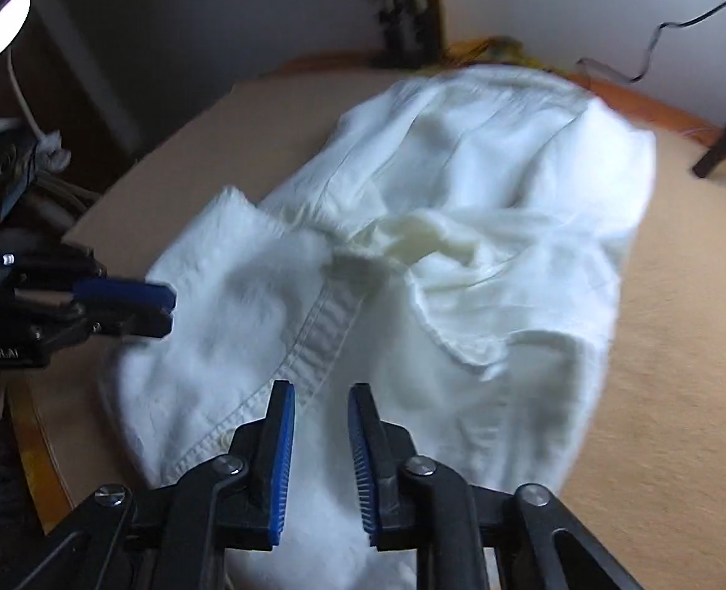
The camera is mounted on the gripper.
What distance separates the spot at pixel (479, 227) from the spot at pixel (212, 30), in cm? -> Roughly 78.6cm in a straight line.
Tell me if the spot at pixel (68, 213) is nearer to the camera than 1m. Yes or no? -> Yes
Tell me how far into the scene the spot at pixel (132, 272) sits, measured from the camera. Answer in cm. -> Roughly 29.1cm from the viewpoint.
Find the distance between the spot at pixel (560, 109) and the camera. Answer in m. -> Around 0.254m.
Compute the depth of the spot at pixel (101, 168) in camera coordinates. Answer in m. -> Close to 1.295m.
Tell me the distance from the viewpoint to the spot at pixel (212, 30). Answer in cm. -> The depth is 62.6cm.
